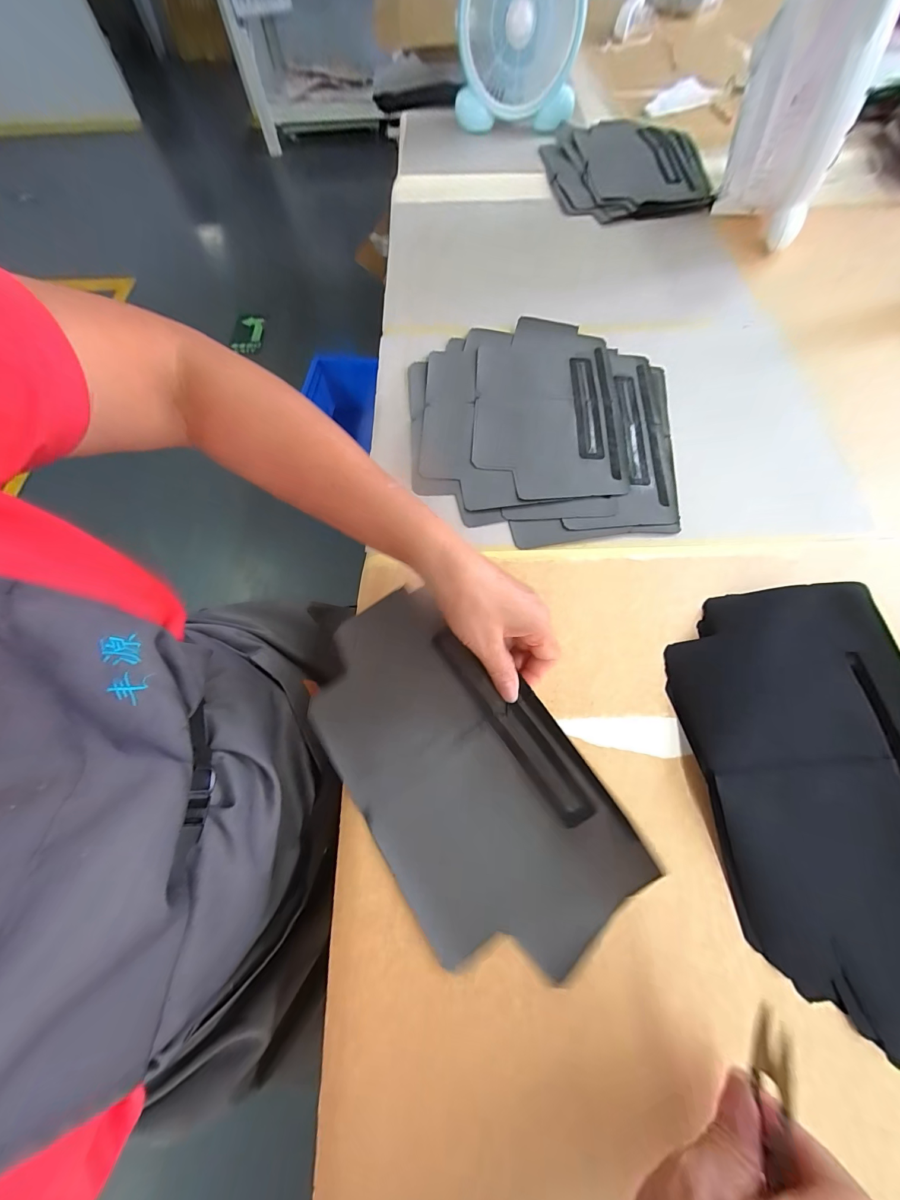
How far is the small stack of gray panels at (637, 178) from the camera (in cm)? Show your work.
Edges: (547, 180), (703, 162)
Physical span ≈ 28.0 cm
Span in the image = sqrt((703 - 547)^2 + (180 - 162)^2) = 157 px
Focal length ≈ 380 px
Depth = focal length * physical span / span in the image = 380 * 28.0 / 157 = 67.8 cm
